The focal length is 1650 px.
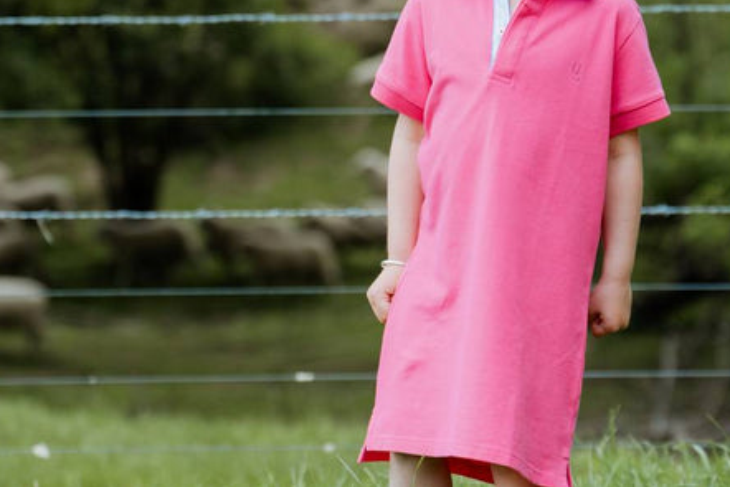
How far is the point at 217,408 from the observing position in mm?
11070

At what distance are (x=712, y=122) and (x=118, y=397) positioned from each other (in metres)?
4.85

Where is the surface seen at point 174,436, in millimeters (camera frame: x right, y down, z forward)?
(-824, 831, 7180)

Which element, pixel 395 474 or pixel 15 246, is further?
pixel 15 246

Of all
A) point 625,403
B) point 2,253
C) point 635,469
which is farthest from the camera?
point 2,253

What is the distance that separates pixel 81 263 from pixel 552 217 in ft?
50.4

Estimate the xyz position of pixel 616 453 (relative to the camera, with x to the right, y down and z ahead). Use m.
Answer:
(0.54, 0.45, 3.60)

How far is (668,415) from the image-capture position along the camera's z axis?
1036cm

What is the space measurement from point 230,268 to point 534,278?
14.7 metres

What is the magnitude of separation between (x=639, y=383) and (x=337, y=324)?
423cm

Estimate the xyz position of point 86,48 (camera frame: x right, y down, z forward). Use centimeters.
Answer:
(-306, -214, 1798)

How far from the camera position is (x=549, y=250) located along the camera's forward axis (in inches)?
98.5

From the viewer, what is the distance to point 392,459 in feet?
8.62

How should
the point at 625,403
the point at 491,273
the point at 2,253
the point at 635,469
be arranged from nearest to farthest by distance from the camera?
the point at 491,273 → the point at 635,469 → the point at 625,403 → the point at 2,253

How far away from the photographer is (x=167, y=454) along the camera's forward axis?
6.37 m

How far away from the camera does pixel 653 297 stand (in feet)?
36.3

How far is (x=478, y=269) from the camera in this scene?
2480 mm

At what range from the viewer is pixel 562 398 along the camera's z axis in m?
2.52

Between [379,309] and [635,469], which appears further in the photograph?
[635,469]

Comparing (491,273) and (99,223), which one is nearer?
(491,273)

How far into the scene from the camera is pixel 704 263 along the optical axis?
10.4 m

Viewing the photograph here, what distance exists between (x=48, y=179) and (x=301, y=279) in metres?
3.39

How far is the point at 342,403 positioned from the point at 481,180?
8511mm
